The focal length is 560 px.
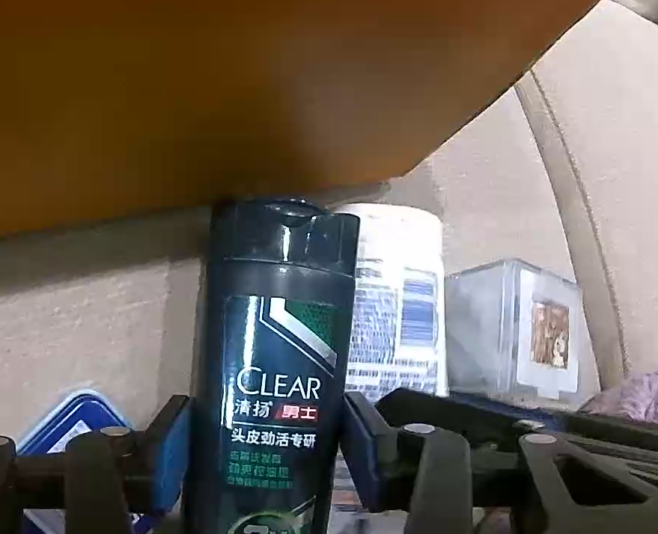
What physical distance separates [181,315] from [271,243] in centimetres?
5.0

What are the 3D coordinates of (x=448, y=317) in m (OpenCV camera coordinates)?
(0.044, 0.018, 0.201)

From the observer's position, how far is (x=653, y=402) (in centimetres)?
22.2

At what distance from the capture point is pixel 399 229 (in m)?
0.18

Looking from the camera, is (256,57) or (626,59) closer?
(256,57)

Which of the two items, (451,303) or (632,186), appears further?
(632,186)

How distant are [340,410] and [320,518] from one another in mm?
28

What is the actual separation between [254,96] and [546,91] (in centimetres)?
25.3

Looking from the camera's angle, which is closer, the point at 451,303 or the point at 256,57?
the point at 256,57

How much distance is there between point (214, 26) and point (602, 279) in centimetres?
26.4

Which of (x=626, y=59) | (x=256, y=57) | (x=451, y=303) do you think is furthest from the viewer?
(x=626, y=59)

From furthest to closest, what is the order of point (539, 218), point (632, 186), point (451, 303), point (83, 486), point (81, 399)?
point (632, 186) → point (539, 218) → point (451, 303) → point (81, 399) → point (83, 486)

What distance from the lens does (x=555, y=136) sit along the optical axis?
0.30 meters

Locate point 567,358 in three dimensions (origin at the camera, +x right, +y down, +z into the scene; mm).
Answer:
(83, 31, 178)

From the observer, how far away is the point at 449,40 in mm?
129

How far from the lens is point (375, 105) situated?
0.15m

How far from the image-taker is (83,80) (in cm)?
9.4

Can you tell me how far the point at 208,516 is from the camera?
0.12m

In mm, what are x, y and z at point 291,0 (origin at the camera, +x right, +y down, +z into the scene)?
(-6, -50, 96)

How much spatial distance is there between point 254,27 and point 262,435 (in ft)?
0.29

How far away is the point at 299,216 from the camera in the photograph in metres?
0.13

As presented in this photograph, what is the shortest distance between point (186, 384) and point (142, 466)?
2.64 inches

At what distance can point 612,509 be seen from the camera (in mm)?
67
